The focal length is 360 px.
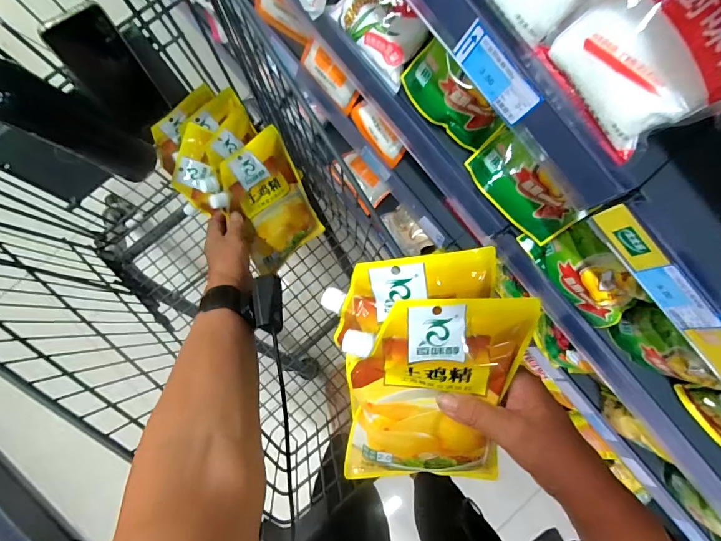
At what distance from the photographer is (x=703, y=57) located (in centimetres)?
23.1

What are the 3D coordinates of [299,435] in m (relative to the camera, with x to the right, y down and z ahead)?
(-0.113, 0.307, 0.670)

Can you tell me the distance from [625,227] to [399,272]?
0.691 feet

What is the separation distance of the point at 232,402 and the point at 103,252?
0.589m

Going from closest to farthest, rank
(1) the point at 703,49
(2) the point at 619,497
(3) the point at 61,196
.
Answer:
(1) the point at 703,49 < (2) the point at 619,497 < (3) the point at 61,196

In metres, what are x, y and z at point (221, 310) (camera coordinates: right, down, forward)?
(-0.154, 0.045, 0.398)

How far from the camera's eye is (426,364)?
0.301m

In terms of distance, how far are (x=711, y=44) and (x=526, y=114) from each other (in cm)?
11.8

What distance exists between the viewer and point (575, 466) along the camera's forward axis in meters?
0.279

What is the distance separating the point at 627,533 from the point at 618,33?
350 mm

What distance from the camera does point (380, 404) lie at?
32.5 centimetres

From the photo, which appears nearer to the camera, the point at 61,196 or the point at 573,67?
the point at 573,67

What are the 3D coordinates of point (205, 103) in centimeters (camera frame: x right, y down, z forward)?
(-25.5, -27.6, 59.3)

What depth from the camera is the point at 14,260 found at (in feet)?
1.652

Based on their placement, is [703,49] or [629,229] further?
[629,229]

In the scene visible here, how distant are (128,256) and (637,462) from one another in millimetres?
1172

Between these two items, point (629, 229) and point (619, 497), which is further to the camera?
point (629, 229)

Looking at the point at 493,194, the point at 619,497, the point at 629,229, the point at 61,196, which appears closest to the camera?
the point at 619,497

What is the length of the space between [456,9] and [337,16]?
24.5cm

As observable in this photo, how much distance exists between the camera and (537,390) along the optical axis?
305 mm

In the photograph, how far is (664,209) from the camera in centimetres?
30.6

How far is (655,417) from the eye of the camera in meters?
0.551

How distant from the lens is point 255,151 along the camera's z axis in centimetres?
54.4
